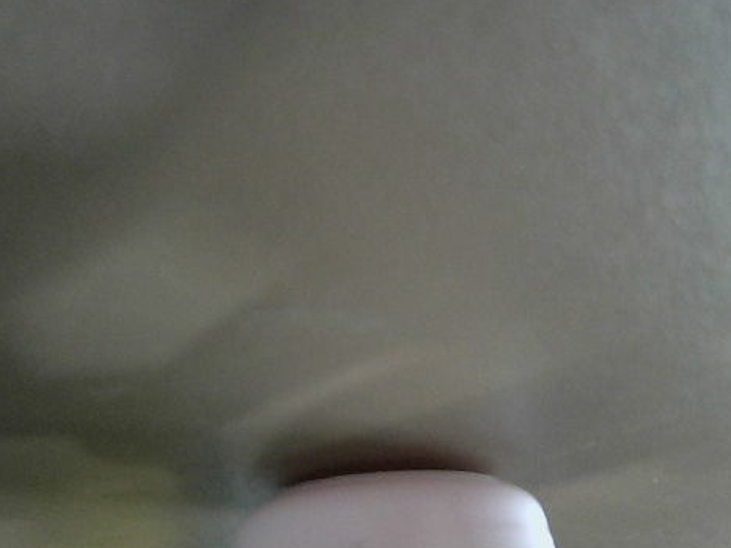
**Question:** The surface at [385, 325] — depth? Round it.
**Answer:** 8 centimeters.

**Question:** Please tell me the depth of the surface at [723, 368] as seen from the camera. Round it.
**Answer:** 10 centimeters.

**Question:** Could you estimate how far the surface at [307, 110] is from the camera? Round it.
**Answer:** 5 centimeters.

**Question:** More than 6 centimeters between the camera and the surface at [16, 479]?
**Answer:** Yes.

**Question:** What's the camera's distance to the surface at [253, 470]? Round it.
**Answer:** 13 centimeters.

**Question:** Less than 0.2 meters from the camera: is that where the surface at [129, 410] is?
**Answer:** Yes.

